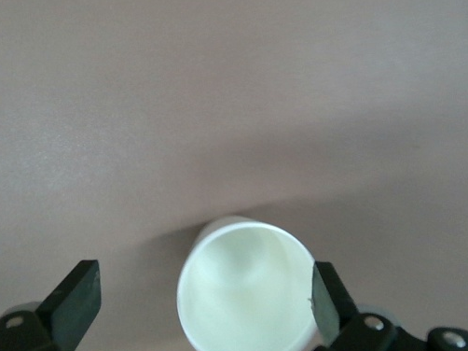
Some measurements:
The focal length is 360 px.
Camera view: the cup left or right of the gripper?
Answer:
right
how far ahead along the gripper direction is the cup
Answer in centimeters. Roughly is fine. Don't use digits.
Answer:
ten centimetres
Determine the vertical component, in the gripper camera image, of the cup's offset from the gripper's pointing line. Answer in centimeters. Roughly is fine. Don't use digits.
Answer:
five centimetres down
